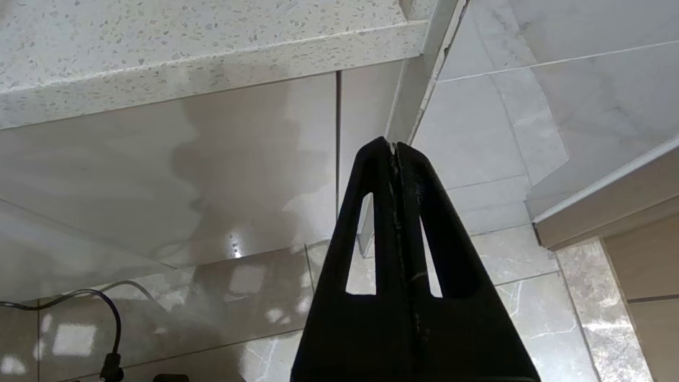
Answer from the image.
[request] Could you estimate how far the surface at (x=260, y=265) is from the camera?
A) 512 millimeters
B) 3870 millimeters
C) 1005 millimeters
D) 1972 millimeters
[reply] C
[request] Along the viewing direction, how far away is the surface at (x=167, y=196)?
A) 2119 millimeters
B) 538 millimeters
C) 4204 millimeters
D) 1068 millimeters
[reply] B
[request] Which has the larger depth value, the surface at (x=616, y=263) or the surface at (x=115, y=184)?
A) the surface at (x=115, y=184)
B) the surface at (x=616, y=263)
[reply] B
[request] What's the depth of the surface at (x=184, y=360) in this frame?
A) 456 millimeters
B) 2136 millimeters
C) 210 millimeters
D) 987 millimeters
[reply] D
